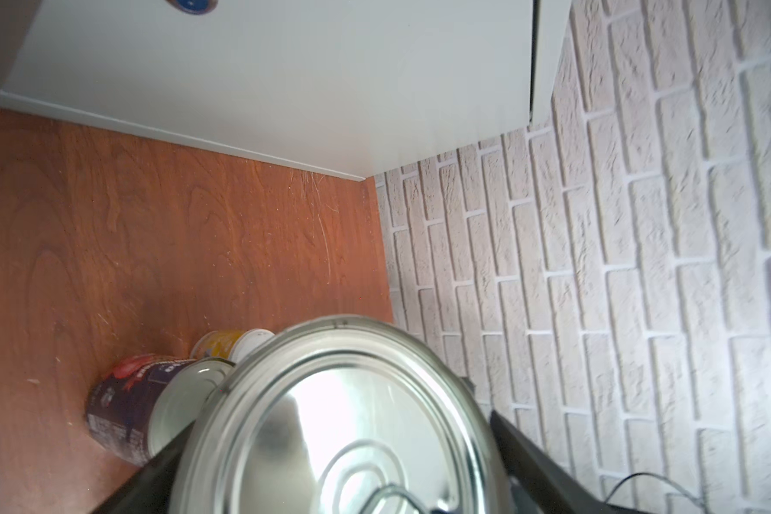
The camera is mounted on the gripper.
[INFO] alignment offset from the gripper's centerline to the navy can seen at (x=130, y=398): 14.6 centimeters to the left, 7.6 centimeters down
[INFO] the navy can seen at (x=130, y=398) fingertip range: 18.3 centimeters
